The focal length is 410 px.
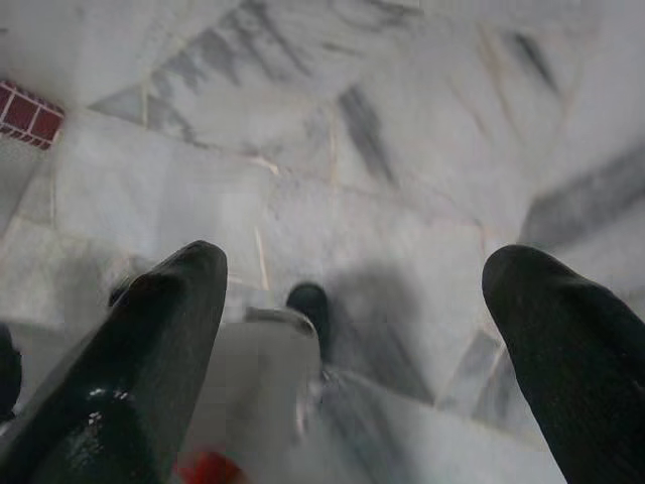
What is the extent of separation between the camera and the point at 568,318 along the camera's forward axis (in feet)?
0.225

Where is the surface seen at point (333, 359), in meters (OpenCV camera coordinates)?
(0.016, 0.185, 0.629)

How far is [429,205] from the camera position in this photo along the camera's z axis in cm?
63.7

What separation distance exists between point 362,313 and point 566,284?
56.7cm

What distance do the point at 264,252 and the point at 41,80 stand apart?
0.503 metres

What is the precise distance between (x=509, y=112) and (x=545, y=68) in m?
0.092

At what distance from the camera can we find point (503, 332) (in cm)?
9.4

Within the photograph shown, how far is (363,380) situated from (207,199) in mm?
380

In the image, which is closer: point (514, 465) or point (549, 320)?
point (549, 320)

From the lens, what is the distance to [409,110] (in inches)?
25.52

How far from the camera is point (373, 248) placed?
0.638 metres

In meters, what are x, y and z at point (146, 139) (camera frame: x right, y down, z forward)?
(-0.295, -0.168, 0.678)

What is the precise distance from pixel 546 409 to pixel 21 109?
0.769 meters

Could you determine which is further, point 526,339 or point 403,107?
point 403,107

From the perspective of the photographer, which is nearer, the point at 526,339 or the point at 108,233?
the point at 526,339

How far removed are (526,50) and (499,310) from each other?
692 millimetres

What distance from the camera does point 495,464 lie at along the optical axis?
0.606 metres

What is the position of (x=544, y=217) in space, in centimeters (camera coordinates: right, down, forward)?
(34.4, -3.5, 62.5)

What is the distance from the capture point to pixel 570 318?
0.223ft

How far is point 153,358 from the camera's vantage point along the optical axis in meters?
0.059

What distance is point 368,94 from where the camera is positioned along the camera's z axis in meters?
0.654
